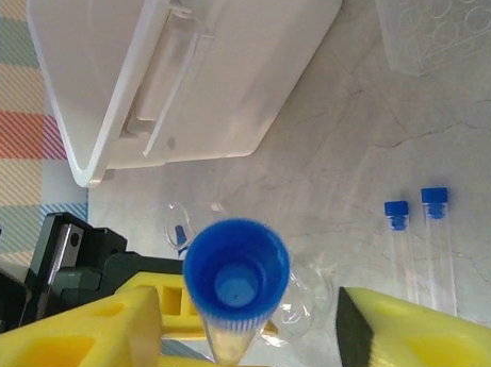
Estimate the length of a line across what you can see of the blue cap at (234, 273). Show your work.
Actual span ≈ 1.5 cm
Edge pixels: (187, 255), (283, 292)
Span in pixels = sqrt((283 - 187)^2 + (292 - 255)^2) = 103 px
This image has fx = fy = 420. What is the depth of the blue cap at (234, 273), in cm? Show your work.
Depth = focal length * actual span / span in pixels = 420 * 1.5 / 103 = 6.1 cm
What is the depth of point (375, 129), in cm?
31.8
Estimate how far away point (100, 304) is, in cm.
8.1
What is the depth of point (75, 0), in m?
0.508
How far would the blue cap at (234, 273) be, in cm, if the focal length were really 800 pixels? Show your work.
Depth = focal length * actual span / span in pixels = 800 * 1.5 / 103 = 11.7 cm
